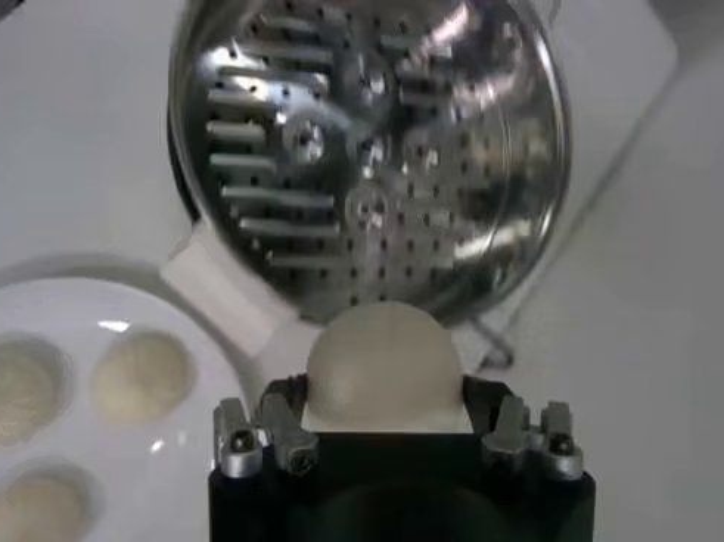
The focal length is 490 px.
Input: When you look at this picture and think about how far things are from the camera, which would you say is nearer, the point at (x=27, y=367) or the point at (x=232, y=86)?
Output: The point at (x=232, y=86).
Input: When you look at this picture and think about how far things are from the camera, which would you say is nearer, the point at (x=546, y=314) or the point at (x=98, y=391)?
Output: The point at (x=98, y=391).
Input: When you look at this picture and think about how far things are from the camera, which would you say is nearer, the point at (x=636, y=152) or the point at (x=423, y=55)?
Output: The point at (x=423, y=55).
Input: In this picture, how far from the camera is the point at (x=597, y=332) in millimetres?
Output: Around 659 mm.
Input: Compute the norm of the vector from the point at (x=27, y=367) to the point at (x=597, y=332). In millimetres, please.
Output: Around 654 mm.
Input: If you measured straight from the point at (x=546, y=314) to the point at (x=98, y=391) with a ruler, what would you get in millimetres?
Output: Around 518 mm.
